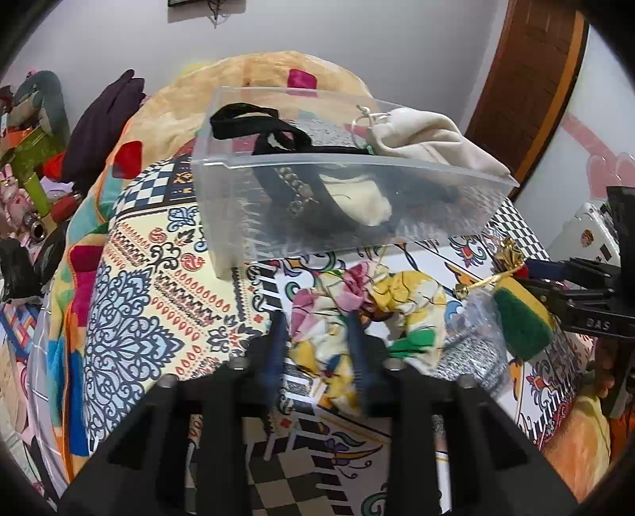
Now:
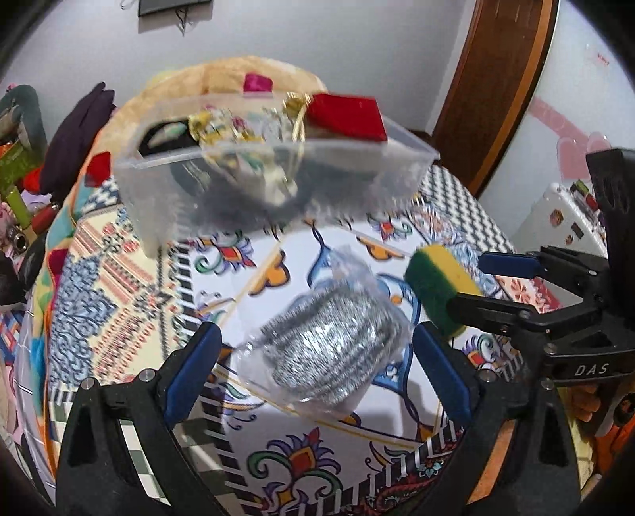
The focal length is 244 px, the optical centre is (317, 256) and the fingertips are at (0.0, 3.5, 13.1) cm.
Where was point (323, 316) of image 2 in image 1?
[461, 352]
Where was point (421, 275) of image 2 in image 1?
[507, 312]
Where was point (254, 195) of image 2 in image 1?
[351, 212]
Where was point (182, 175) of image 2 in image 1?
[273, 181]
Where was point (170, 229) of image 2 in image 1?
[246, 245]
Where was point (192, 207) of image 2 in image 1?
[276, 221]
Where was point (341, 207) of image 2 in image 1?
[425, 229]
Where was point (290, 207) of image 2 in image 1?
[381, 227]
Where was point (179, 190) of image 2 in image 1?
[264, 199]
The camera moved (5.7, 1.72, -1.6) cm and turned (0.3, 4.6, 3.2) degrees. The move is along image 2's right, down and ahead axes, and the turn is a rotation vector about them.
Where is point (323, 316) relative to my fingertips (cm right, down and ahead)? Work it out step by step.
Match in image 1: (461, 352)
Lens distortion: too large to triangulate
Estimated depth ~ 11.9 cm
Right of the camera = (x - centre x) * depth / focal length = (323 - 317) * 11.9 / 244 = 0.3 cm
Down from the camera = (y - centre y) * depth / focal length = (316 - 256) * 11.9 / 244 = 2.9 cm
Offset = (right, down, depth) - fingertips = (0.3, 2.9, 11.9) - (0.0, 3.5, 13.1) = (0.3, -0.6, -1.2) cm
Between the fingers? yes
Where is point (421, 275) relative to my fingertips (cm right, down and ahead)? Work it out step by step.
Match in image 1: (507, 312)
Lens distortion: too large to triangulate
Estimated depth ~ 16.4 cm
Right of the camera ~ 7.4 cm
Down from the camera ~ 1.4 cm
Offset = (right, down, depth) - fingertips = (7.4, 1.4, 16.4) - (0.0, 3.5, 13.1) = (7.4, -2.1, 3.3) cm
Between the fingers? no
